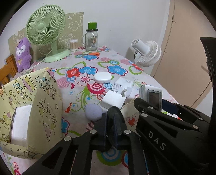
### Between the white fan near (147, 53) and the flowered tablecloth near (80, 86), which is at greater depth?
white fan

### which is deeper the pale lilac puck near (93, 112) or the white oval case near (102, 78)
white oval case

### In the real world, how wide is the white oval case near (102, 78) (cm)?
5.4

